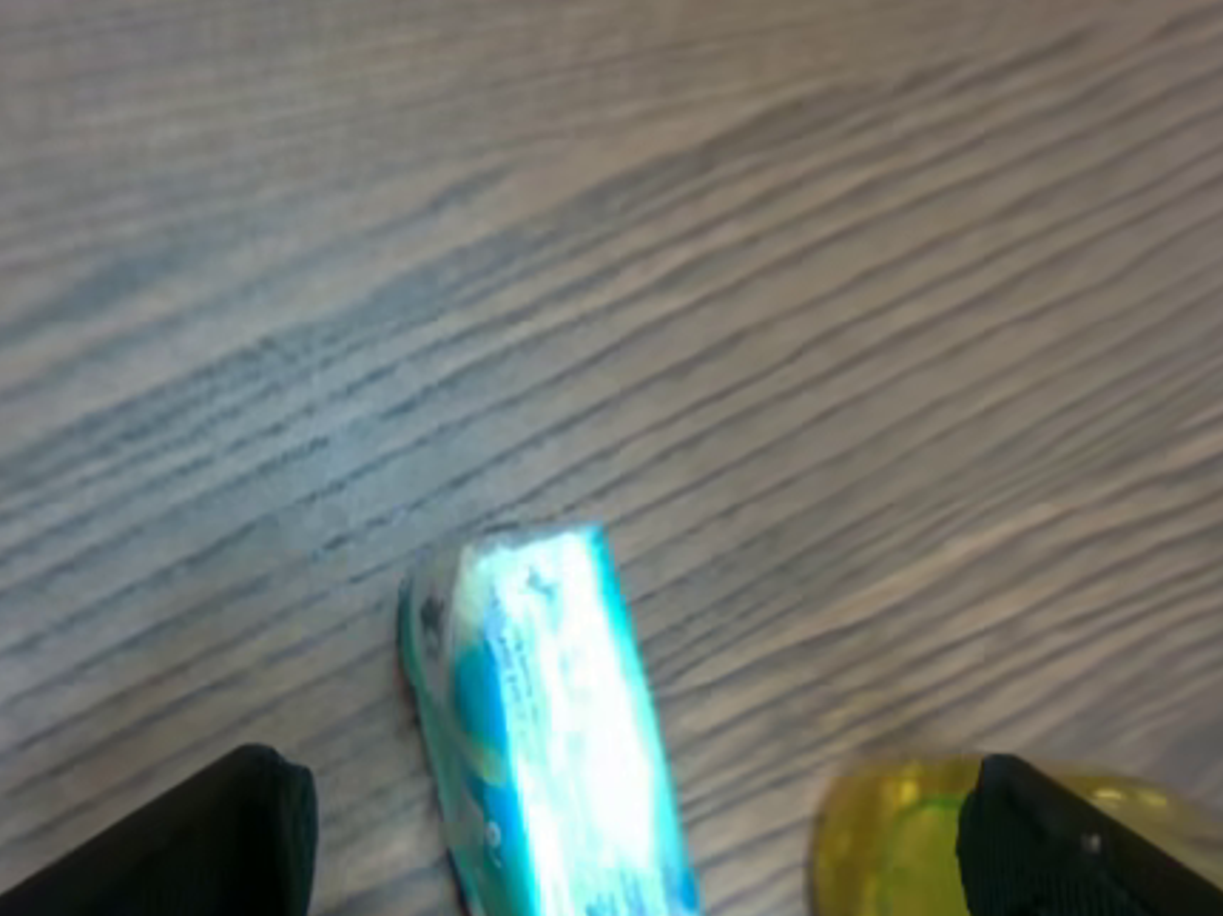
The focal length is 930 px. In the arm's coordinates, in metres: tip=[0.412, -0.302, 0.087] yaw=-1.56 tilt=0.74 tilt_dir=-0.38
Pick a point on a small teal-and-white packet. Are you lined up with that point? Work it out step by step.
Small teal-and-white packet: at (550, 769)
Spot straight below the gripper: (521, 763)
Offset right in the image: about 0.004 m
Offset up in the image: about -0.001 m
Image right, in the arm's axes = (cos(yaw), sin(yaw)) = (cos(-1.56), sin(-1.56)) = (0.011, -1.000)
Image up, in the arm's axes = (-sin(yaw), cos(yaw)) = (1.000, 0.011)
Move = offset right * image right + offset up * image up = 0.004 * (0.011, -1.000) + (-0.001) * (1.000, 0.011) = (-0.001, -0.004) m
Goal = tip + move = (0.412, -0.302) + (-0.001, -0.004) = (0.411, -0.306) m
Length of the move = sqrt((-0.001)^2 + (-0.004)^2) = 0.004 m
Lined up (within 0.02 m)? 0.004 < 0.02, so yes
